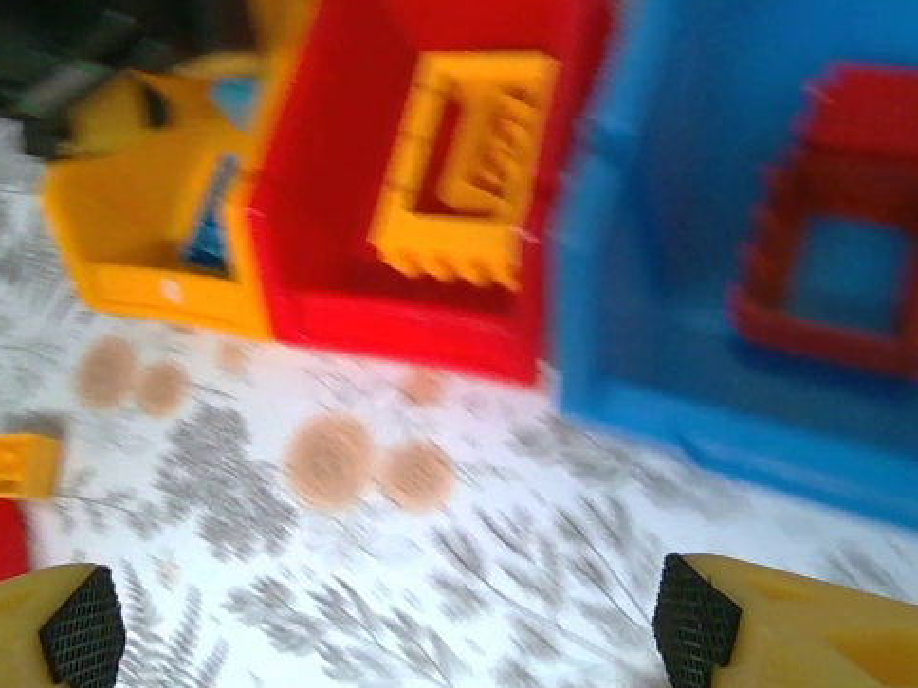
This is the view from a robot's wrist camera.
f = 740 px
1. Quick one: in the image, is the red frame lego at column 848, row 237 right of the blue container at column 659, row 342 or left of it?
right
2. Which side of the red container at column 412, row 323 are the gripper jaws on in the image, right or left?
left
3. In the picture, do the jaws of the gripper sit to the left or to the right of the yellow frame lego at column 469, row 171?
left
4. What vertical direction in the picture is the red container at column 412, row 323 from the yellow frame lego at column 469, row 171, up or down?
down
